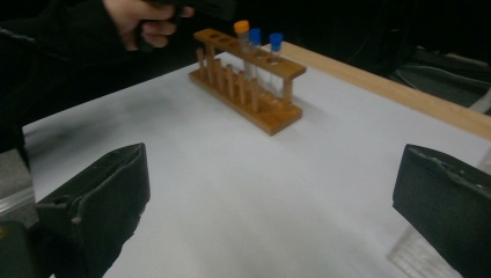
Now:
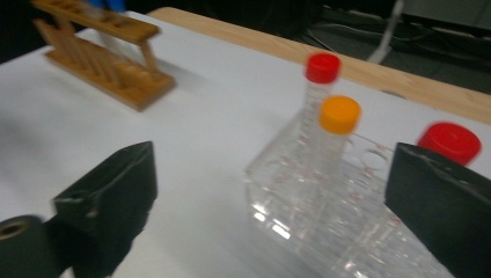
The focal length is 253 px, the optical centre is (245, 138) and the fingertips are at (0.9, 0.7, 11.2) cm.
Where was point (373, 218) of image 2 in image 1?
out of view
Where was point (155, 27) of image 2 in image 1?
[304, 68]
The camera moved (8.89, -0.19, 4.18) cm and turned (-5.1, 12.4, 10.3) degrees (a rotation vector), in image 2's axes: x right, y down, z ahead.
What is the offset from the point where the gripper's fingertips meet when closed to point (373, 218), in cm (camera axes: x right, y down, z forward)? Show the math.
In image 1: out of view, so can't triangulate
Depth by eye ≈ 14.3 cm
Right of the camera = (x − centre x) × depth ÷ focal length = (373 − 245) × 14.3 ÷ 253 = 7.2 cm
Down from the camera = (y − centre y) × depth ÷ focal length = (218 − 138) × 14.3 ÷ 253 = 4.5 cm
From the fingertips = (right, down, depth) − fingertips = (7.2, 4.5, 14.3) − (0.9, 0.7, 11.2) = (6.3, 3.8, 3.1) cm
Would closing now pinch that exact spot? no
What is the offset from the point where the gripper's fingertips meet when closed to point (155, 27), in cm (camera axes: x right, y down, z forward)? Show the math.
In image 1: (304, 68)
Lens distortion: small
Corrected for the turn = (304, 68) rotated by (5.1, -12.4, -10.3) degrees = (234, 40)
Shift in x = 234 − 155 = 79 px
Pixels from centre = 234 − 245 = -11 px
Depth = (focal length × move right − pixels from centre × move ahead) ÷ shift = (253 × 8.89 − (-11) × 4.18) ÷ 79 = (2249.17 − (-45.98)) ÷ 79 = 2295.15 ÷ 79 = 29.1 cm
Right of the camera = (x − centre x) × depth ÷ focal length = (155 − 245) × 29.1 ÷ 253 = -10.4 cm
Down from the camera = (y − centre y) × depth ÷ focal length = (27 − 138) × 29.1 ÷ 253 = -12.8 cm
From the fingertips = (right, down, depth) − fingertips = (-10.4, -12.8, 29.1) − (0.9, 0.7, 11.2) = (-11.3, -13.5, 17.9) cm
Would closing now pinch that exact spot? no
